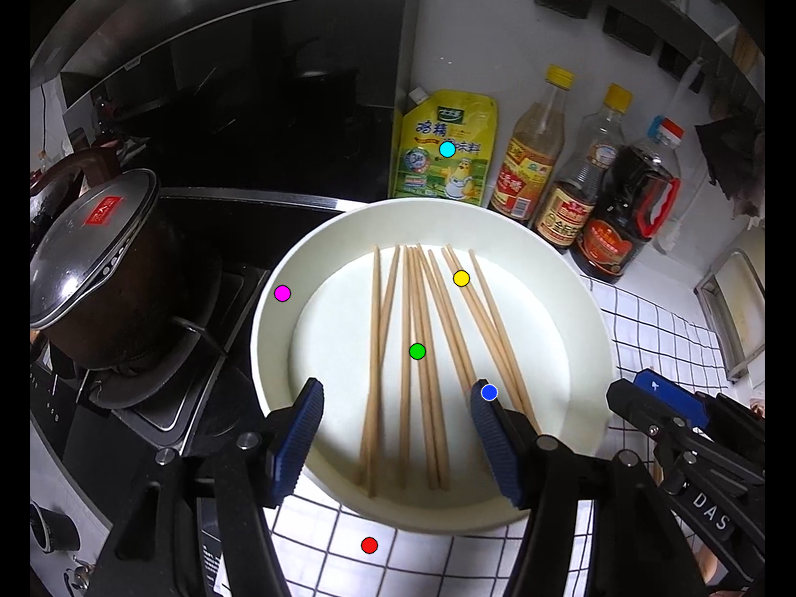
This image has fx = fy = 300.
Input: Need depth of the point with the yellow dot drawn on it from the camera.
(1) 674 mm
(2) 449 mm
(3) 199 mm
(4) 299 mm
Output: (4) 299 mm
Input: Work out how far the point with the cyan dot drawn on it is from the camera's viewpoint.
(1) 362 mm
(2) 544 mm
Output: (1) 362 mm
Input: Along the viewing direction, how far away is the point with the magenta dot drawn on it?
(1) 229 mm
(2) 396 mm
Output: (1) 229 mm
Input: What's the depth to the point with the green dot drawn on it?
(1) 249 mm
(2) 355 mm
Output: (1) 249 mm
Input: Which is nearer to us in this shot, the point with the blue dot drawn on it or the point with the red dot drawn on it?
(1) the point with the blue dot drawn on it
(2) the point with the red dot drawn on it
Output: (1) the point with the blue dot drawn on it
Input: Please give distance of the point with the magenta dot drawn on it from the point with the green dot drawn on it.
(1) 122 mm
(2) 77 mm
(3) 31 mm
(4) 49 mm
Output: (1) 122 mm
